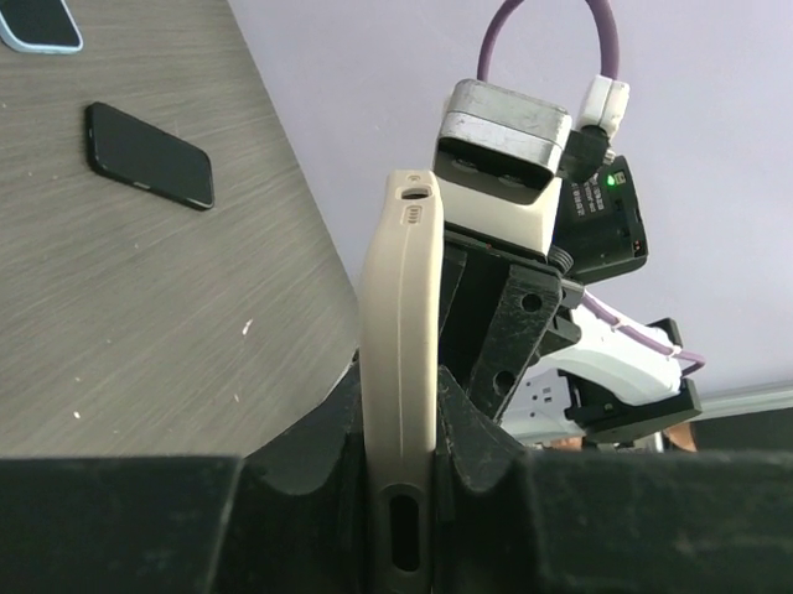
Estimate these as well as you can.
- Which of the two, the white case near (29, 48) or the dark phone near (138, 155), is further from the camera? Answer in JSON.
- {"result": "dark phone"}
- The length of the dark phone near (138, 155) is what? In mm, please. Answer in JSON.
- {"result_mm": 150}
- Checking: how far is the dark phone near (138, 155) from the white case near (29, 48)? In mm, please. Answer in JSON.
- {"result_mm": 122}
